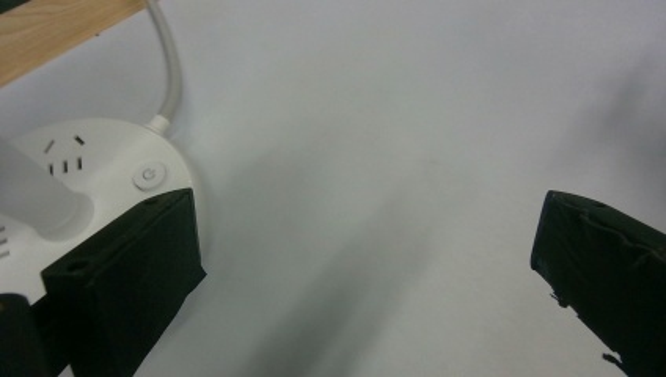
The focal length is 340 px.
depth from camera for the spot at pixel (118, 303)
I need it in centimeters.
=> 6
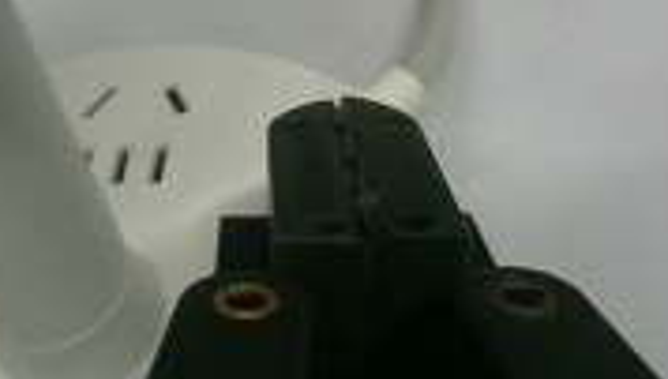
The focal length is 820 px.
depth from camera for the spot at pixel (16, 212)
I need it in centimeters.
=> 8
